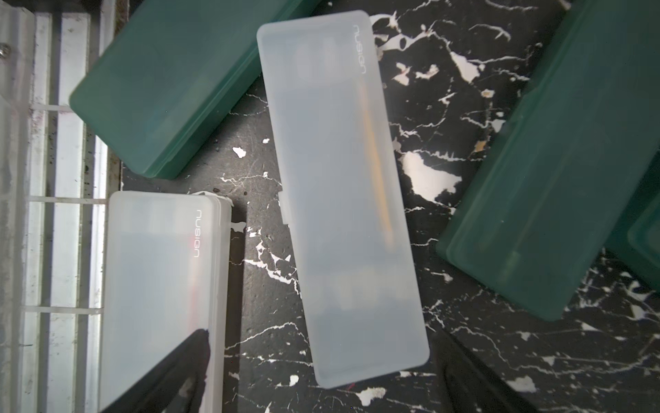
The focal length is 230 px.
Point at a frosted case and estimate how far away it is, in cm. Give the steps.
Position in the image: (340, 195)
Opposite edges: (281, 208), (399, 187)
Size in the image = sqrt((399 - 281)^2 + (208 - 187)^2) = 120 px
Physical size ≈ 7.0 cm
Distance = focal length * physical size / size in the image = 230 * 7.0 / 120 = 13.4 cm
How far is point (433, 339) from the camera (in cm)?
15.8
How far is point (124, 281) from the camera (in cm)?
14.2
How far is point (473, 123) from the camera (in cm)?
15.6
